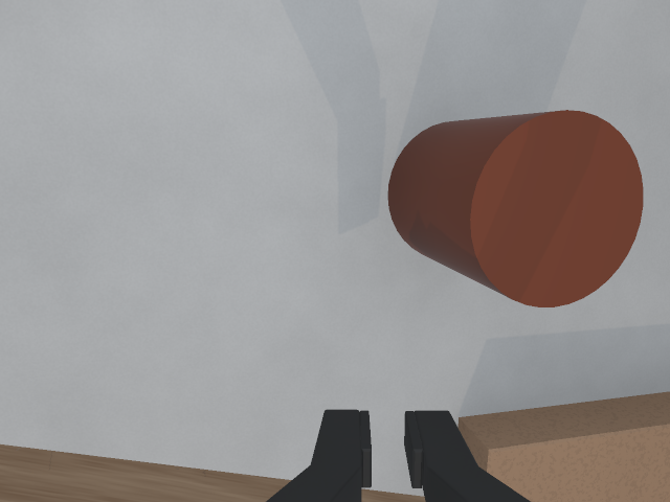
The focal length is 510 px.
depth from camera for the cylinder at pixel (521, 202)
Options: 12.1 cm | 7.7 cm
12.1 cm

How far does the spot at pixel (628, 73) lie from the point of view of this shot?
Options: 8.7 cm | 18.6 cm
18.6 cm

The spot at pixel (69, 412) — depth?
Options: 8.3 cm | 16.1 cm
16.1 cm

